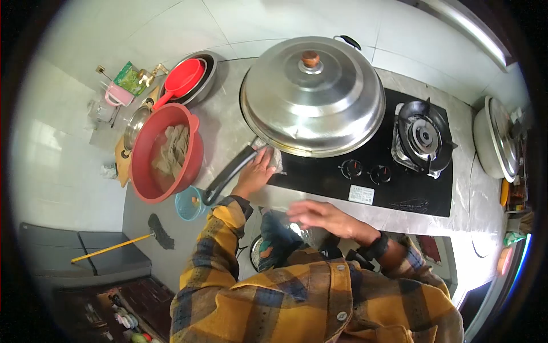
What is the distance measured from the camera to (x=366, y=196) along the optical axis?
452 millimetres

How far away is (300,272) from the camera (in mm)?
204

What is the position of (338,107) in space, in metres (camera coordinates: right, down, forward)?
(0.132, -0.120, 0.315)

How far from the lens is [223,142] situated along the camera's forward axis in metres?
0.62

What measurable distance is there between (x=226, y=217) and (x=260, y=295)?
0.706 feet

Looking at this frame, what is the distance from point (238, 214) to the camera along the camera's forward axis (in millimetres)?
372

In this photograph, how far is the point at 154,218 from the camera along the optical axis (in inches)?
65.77

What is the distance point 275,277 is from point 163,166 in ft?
2.16

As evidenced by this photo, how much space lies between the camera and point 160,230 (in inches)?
64.32

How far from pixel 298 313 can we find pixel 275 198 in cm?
38.9

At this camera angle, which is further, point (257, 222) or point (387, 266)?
point (257, 222)

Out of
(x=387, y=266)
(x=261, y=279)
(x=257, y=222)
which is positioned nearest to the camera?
(x=261, y=279)

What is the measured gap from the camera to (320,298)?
6.55 inches

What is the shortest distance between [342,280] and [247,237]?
130.0 centimetres

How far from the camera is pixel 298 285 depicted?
0.18 m

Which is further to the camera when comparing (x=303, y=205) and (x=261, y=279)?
(x=303, y=205)

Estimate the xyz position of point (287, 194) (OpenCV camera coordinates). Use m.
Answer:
(0.045, 0.079, 0.518)

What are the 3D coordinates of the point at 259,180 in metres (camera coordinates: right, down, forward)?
(-0.035, 0.034, 0.478)

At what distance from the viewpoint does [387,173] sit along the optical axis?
0.44 meters

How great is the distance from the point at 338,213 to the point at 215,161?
466mm

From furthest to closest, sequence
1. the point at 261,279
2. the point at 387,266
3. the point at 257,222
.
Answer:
1. the point at 257,222
2. the point at 387,266
3. the point at 261,279

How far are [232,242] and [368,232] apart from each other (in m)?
0.28
